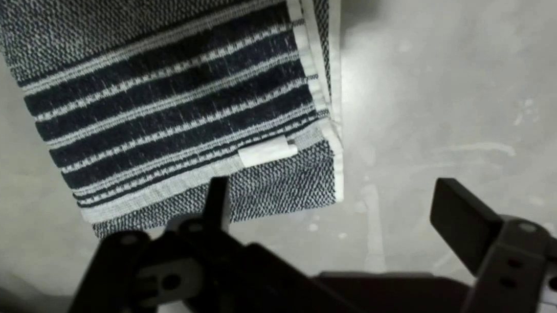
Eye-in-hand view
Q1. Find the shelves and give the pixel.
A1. I don't see the shelves anywhere in the frame.

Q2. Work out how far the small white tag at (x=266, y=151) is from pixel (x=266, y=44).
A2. About 7.2 centimetres apart.

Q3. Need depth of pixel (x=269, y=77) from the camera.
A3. Somewhere near 24.0 centimetres.

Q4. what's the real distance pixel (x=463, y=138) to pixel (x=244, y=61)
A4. ~18.7 centimetres

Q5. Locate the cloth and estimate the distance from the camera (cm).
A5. (x=150, y=28), 23.0 centimetres

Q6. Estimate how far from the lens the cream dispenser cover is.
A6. This photo doesn't show any cream dispenser cover.

